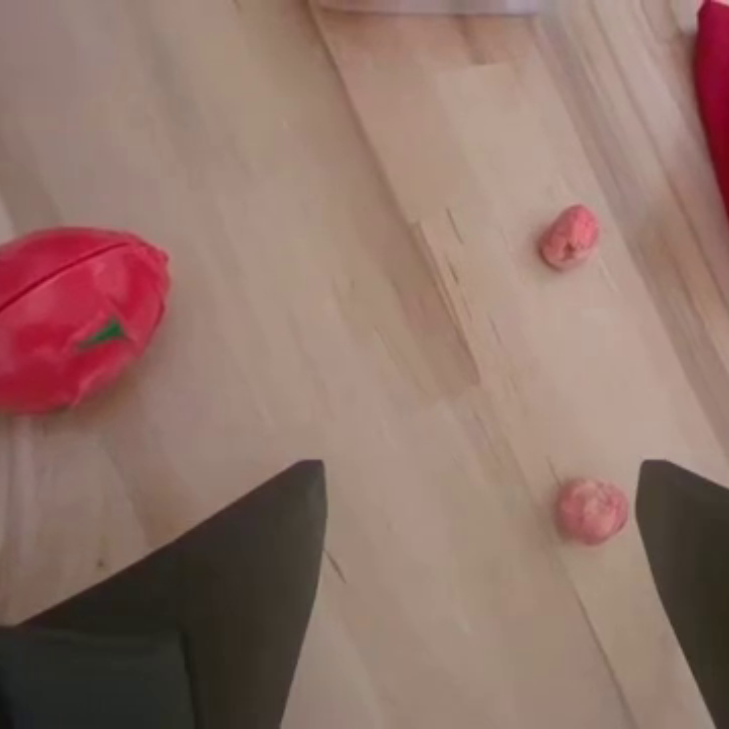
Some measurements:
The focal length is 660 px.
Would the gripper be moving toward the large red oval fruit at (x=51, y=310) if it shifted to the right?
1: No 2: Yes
1: No
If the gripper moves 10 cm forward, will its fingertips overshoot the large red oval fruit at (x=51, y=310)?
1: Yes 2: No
1: Yes
